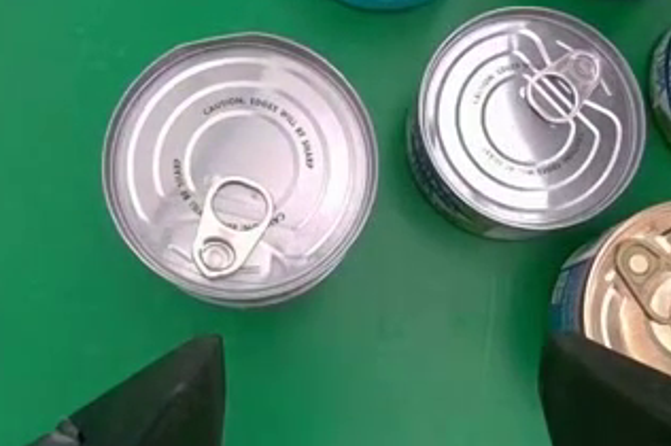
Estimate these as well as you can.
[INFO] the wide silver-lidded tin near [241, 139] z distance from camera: 21.7 centimetres
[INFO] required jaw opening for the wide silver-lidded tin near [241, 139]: 8.4 centimetres
